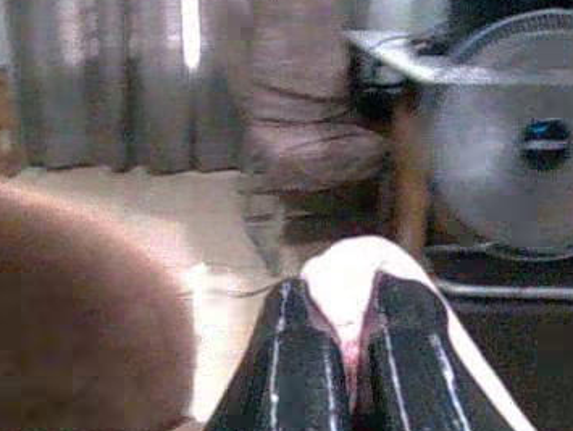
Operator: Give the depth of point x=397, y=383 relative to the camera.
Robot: Around 67 millimetres.
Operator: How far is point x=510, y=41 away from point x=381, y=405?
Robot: Around 1283 millimetres.
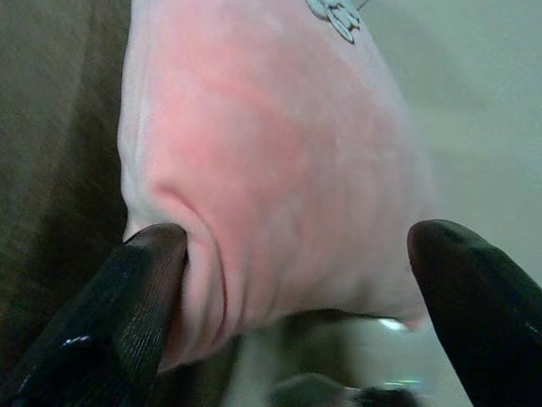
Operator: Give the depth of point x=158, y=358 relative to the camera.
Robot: Around 78 millimetres.
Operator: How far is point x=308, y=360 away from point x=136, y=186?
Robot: Around 357 millimetres.
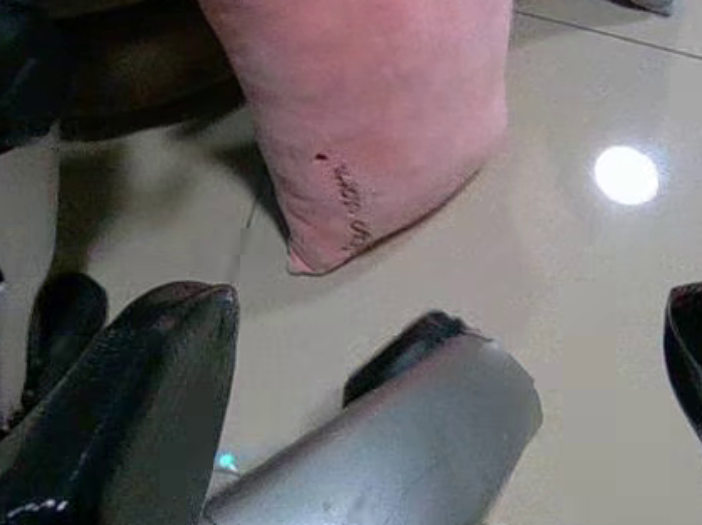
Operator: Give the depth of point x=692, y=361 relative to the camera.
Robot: Around 91 millimetres.
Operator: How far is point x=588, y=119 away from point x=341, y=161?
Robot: Around 357 millimetres.
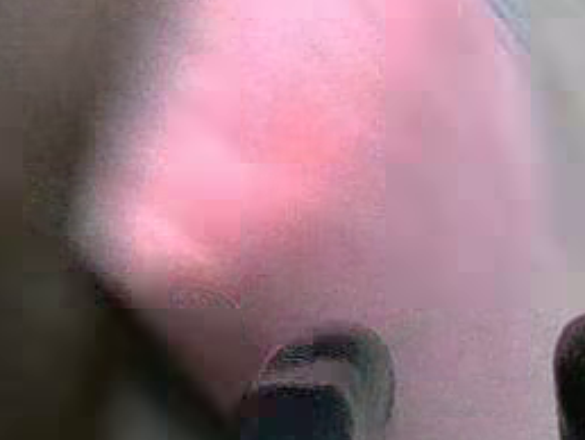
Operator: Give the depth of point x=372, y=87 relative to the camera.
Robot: Around 262 millimetres.
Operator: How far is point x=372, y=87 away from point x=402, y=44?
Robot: Around 21 millimetres.
